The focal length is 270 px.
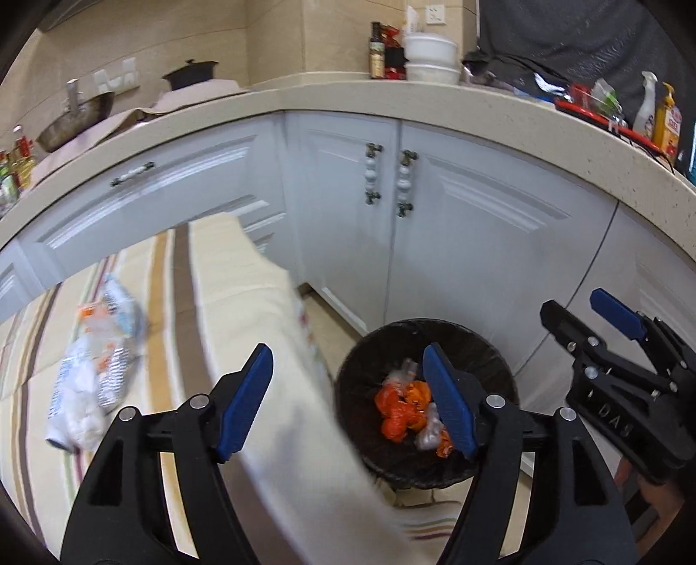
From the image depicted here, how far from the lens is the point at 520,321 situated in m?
0.354

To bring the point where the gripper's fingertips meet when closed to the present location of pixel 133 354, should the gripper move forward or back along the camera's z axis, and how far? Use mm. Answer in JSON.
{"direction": "forward", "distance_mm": 38}

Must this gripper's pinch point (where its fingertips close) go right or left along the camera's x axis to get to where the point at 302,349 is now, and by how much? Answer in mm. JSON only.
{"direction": "left", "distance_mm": 36}

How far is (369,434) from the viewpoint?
0.335m

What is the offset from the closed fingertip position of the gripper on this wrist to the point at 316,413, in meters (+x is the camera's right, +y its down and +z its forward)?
(-0.020, 0.048, 0.022)

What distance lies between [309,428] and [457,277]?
36.2cm

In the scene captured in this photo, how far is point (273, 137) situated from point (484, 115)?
560mm

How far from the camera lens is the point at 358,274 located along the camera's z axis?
0.686 metres

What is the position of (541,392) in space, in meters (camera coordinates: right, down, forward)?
(0.340, 0.197, 0.355)

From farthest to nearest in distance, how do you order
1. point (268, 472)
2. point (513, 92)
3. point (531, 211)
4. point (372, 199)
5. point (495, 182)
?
point (513, 92), point (372, 199), point (495, 182), point (531, 211), point (268, 472)

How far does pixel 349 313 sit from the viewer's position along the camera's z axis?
2.700 feet

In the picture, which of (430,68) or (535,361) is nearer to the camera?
(535,361)

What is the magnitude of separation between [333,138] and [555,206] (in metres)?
0.435

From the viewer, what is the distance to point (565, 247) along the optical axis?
0.828 ft

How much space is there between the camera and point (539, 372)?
34.9 centimetres

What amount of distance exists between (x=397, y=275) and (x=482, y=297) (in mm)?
199

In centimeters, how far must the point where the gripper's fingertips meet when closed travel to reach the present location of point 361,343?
27.3

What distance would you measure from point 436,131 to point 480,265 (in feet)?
0.693

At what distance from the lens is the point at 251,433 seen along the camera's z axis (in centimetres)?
14.0

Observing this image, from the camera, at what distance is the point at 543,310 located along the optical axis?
131 millimetres

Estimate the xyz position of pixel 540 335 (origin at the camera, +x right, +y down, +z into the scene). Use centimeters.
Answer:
(29.2, 8.3, 32.8)

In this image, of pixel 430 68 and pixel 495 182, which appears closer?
pixel 495 182

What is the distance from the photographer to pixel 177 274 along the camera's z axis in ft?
0.858

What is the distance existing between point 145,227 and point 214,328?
0.518 metres

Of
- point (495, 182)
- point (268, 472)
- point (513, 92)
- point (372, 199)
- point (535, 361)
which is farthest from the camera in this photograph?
point (513, 92)

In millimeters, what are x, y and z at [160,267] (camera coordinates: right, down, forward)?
(-234, -16, 273)

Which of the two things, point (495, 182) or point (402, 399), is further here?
point (402, 399)
